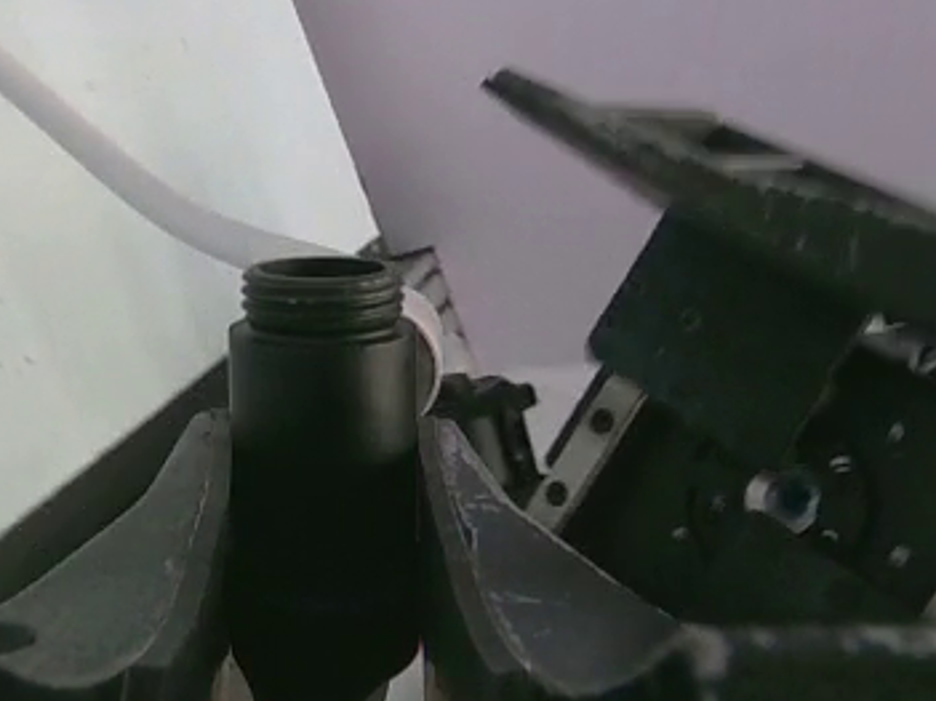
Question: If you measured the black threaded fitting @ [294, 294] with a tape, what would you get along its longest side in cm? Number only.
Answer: 2.0

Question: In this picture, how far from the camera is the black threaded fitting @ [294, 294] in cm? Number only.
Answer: 12.8

